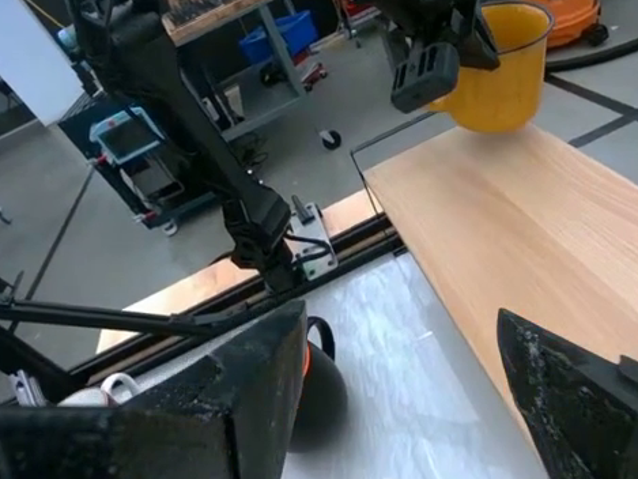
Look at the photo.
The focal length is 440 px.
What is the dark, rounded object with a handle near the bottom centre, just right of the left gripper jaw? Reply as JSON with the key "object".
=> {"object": "black mug"}
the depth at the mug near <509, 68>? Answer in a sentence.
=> The distance from the camera to the mug near <509, 68> comes out to 0.40 m.
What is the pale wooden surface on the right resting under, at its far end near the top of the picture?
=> A yellow cup
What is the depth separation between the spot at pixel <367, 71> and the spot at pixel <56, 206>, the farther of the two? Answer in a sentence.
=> Taking the spot at pixel <367, 71> as the reference, the spot at pixel <56, 206> is farther away by 0.57 m.
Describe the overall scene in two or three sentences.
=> The view is tilted and looks out from between two dark gripper jaws over a workspace with a shiny grey surface and a pale wooden panel. Black robot arms reach into the scene, and some drinkware is nearby. Behind them is a grey floor with dark lines, a wheeled cart and other workshop equipment.
